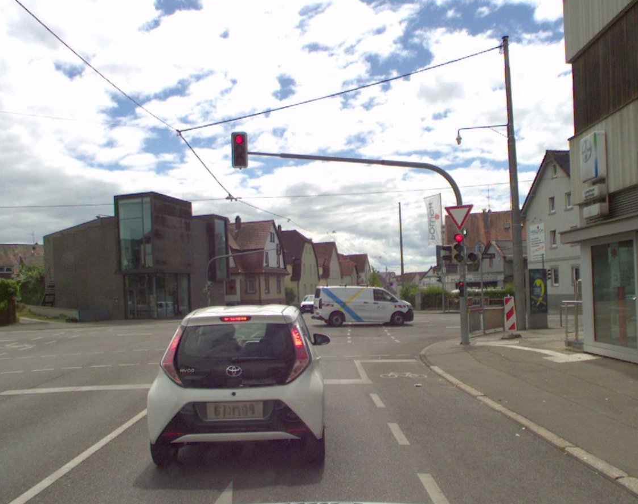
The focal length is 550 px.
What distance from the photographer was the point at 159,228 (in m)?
42.8

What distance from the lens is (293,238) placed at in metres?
79.3

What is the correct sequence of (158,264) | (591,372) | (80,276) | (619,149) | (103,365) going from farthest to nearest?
(80,276), (158,264), (103,365), (619,149), (591,372)

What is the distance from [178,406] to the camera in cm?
478

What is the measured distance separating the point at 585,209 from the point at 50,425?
32.5 feet

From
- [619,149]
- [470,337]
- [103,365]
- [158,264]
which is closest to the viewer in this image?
[619,149]

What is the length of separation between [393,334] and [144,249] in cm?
2637

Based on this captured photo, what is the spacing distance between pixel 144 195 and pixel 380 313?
23.7m

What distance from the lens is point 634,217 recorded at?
360 inches

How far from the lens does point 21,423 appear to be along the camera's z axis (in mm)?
6946

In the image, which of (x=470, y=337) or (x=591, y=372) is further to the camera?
(x=470, y=337)

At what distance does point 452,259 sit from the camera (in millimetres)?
79386

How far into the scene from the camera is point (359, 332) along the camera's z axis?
74.8 ft

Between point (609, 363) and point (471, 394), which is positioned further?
point (609, 363)

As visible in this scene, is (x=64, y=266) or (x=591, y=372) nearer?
(x=591, y=372)

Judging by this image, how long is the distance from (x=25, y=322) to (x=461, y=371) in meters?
39.9

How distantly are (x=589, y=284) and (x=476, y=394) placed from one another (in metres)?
4.68

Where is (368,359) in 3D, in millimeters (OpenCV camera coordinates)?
(1169, 2580, 13104)

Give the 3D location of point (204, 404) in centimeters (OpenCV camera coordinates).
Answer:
(-101, 133, 476)

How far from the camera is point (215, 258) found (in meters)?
47.6

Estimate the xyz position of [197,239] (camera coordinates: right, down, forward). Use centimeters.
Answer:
(-1097, -96, 4965)

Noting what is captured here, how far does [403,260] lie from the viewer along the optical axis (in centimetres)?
5793

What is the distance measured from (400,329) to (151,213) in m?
24.9
